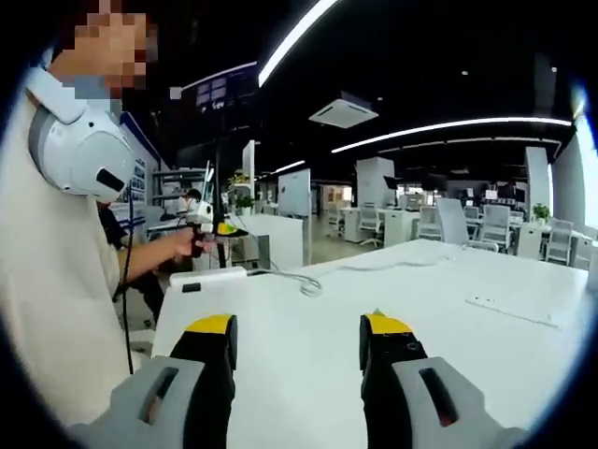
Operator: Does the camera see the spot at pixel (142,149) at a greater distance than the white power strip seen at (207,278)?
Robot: yes
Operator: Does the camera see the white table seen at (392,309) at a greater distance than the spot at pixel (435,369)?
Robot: yes
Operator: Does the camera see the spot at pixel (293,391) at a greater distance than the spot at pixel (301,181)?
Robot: no
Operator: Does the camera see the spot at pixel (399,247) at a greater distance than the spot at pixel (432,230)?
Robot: no
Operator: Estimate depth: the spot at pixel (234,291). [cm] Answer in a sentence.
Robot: Seen from the camera, the spot at pixel (234,291) lies at a depth of 43.5 centimetres.
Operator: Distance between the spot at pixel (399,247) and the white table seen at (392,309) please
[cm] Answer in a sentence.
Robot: The spot at pixel (399,247) and the white table seen at (392,309) are 54.8 centimetres apart.
